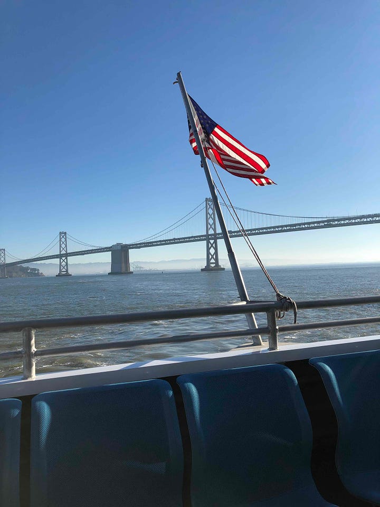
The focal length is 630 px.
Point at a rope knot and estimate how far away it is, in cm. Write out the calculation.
Position in the image: (286, 306)
Edge pixels: (278, 292), (294, 323)
Size in the image = √((294 - 278)² + (323 - 292)²) = 35 px
Actual size ≈ 13.4 cm
Distance = focal length × actual size / size in the image = 630 × 13.4 / 35 = 241.2 cm
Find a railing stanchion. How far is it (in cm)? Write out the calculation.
Position in the image: (28, 354)
Edge pixels: (28, 327), (29, 379)
Size in the image = √((29 - 28)² + (379 - 327)²) = 52 px
Actual size ≈ 17.5 cm
Distance = focal length × actual size / size in the image = 630 × 17.5 / 52 = 212.0 cm
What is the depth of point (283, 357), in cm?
233.9
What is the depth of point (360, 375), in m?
2.053
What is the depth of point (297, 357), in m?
2.350
